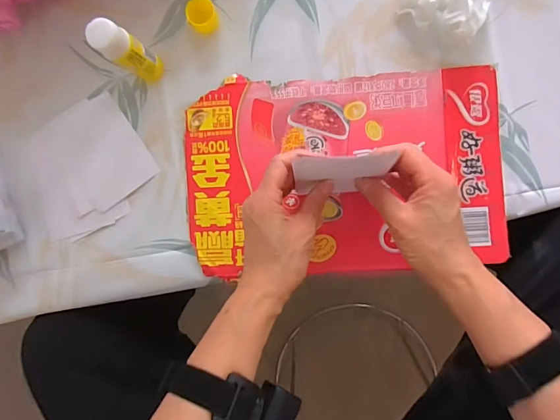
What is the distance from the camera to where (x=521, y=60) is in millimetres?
387

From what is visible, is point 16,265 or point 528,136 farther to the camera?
point 16,265

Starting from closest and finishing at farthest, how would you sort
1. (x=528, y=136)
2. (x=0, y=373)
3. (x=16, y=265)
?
(x=528, y=136)
(x=16, y=265)
(x=0, y=373)

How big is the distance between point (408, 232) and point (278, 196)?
108 millimetres

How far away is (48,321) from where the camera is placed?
1.478ft

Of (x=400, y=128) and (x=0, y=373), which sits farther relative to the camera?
(x=0, y=373)

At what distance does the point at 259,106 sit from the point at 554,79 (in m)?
0.29

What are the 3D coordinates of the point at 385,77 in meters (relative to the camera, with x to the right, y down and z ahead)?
(0.108, -0.137, 0.399)

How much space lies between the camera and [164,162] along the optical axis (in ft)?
1.42

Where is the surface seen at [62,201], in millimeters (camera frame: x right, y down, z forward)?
(-237, -11, 435)

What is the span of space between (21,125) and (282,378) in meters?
0.68

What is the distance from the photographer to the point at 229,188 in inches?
16.64

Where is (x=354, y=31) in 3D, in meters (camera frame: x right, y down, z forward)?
(0.078, -0.187, 0.401)

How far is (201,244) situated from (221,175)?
0.08 metres

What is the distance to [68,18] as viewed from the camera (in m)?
0.42

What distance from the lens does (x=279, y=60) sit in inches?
16.29

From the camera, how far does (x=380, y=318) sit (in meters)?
0.89

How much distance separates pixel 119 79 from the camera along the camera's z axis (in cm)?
42.7

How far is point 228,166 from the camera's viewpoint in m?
0.42

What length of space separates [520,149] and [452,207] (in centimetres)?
14.7

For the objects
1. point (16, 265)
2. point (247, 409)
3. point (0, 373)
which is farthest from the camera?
point (0, 373)

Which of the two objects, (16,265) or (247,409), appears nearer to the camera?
(247,409)

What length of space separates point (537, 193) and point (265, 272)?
28.7 centimetres
